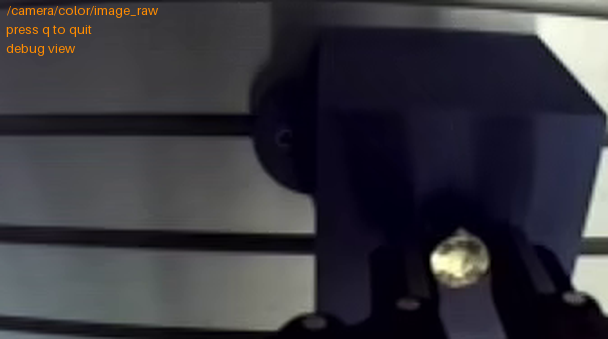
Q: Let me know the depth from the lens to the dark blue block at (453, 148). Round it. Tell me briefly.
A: Estimated at 17 cm.
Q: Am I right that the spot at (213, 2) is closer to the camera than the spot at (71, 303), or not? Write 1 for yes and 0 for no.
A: 1
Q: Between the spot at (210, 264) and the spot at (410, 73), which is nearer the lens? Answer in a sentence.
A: The spot at (410, 73) is in front.
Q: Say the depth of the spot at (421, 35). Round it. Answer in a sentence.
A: The camera is 22 cm from the spot at (421, 35).
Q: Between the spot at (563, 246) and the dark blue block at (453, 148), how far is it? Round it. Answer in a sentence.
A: I'd say 4 cm.
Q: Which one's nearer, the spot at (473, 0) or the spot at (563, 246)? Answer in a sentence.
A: The nearer one is the spot at (563, 246).
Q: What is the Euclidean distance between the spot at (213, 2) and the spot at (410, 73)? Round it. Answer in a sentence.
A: It's about 7 cm.
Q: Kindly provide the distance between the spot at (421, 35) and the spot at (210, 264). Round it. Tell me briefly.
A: Roughly 12 cm.
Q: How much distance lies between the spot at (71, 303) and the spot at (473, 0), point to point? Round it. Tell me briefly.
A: Roughly 21 cm.
